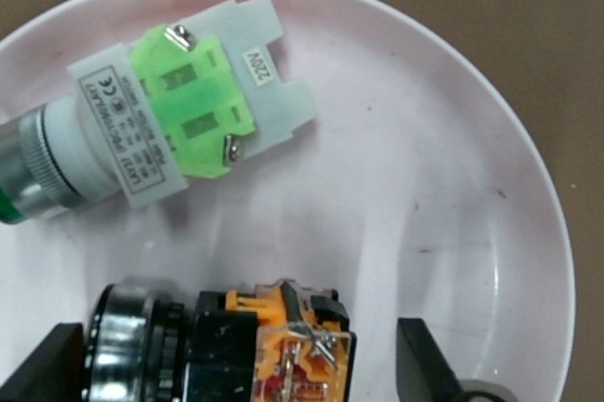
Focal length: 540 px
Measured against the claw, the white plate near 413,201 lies right.
